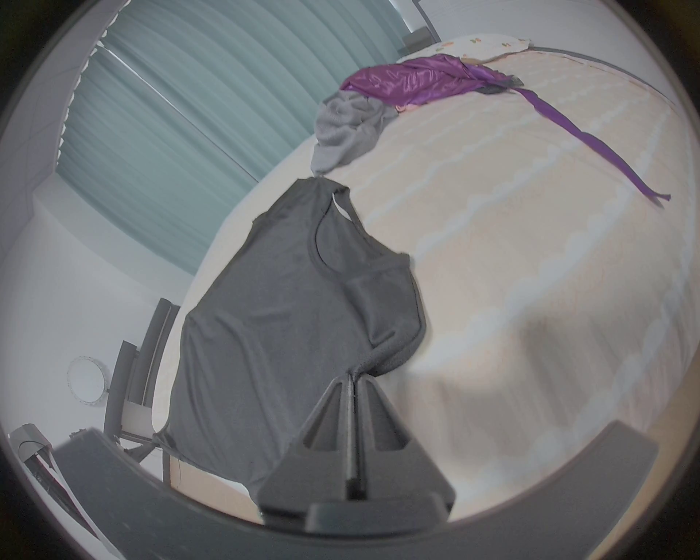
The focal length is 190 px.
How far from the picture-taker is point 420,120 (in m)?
0.271

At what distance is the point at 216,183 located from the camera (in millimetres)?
1349

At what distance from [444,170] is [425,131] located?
0.137 m

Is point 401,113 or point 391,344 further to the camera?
point 401,113

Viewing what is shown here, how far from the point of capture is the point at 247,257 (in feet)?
1.234

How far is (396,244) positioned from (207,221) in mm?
2157

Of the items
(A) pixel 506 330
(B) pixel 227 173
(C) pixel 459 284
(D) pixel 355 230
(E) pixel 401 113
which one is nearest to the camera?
(A) pixel 506 330

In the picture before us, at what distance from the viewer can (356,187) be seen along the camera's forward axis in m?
0.259

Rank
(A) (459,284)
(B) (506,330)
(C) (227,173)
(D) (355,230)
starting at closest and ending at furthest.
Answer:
1. (B) (506,330)
2. (A) (459,284)
3. (D) (355,230)
4. (C) (227,173)

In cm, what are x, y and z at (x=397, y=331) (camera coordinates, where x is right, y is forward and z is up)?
(2.9, 11.1, -3.1)

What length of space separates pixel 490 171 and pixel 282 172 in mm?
807

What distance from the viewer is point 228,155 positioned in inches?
47.26

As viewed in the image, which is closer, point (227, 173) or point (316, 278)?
point (316, 278)

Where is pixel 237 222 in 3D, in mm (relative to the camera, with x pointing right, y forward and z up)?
(-486, 723, 251)

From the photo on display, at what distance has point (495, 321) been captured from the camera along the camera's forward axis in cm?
9.1

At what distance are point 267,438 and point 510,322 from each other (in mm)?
204

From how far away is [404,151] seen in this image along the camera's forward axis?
0.778 feet

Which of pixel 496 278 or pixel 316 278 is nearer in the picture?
pixel 496 278

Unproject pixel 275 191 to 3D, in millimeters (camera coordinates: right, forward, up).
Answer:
(-249, 573, 300)

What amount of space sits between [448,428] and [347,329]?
0.315ft

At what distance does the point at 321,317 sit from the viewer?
168 millimetres

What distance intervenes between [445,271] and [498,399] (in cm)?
8.7

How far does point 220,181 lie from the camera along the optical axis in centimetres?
134.6
